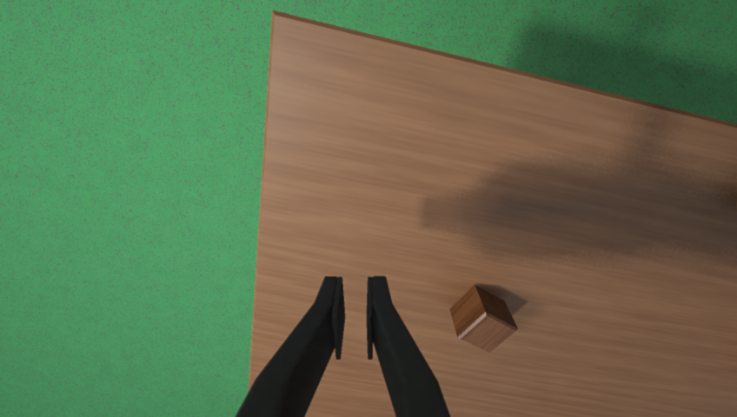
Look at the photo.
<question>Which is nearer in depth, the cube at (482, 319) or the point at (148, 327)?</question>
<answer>the cube at (482, 319)</answer>
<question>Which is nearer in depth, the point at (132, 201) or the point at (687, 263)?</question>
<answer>the point at (687, 263)</answer>
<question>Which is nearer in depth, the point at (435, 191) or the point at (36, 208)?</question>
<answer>the point at (435, 191)</answer>
